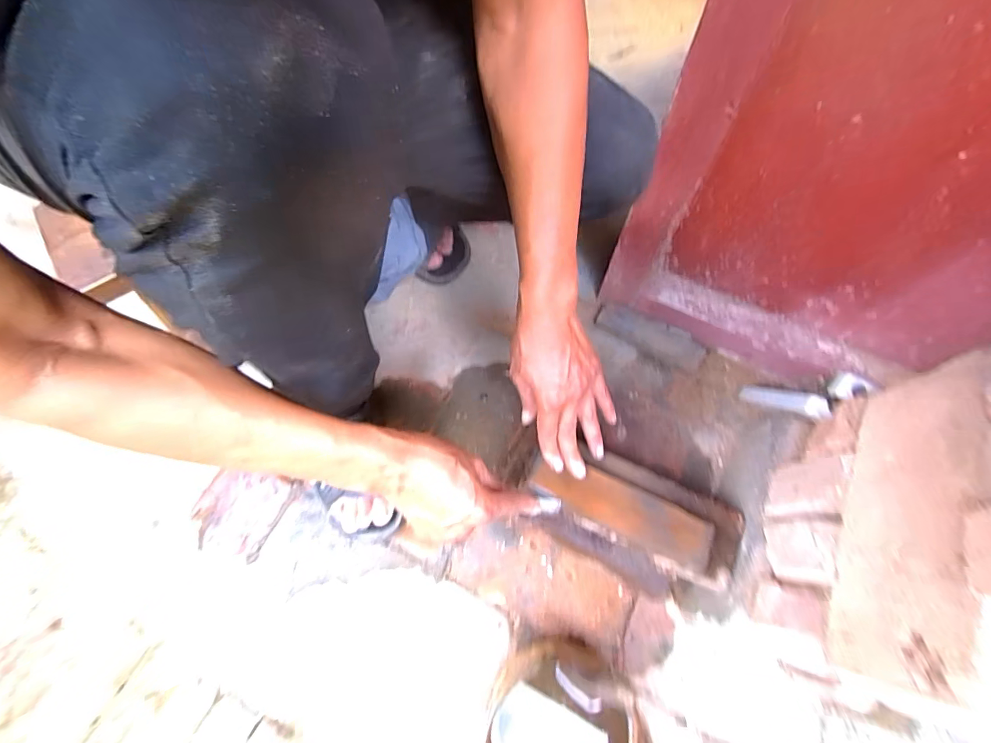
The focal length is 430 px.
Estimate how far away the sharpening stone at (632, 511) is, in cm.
46.5
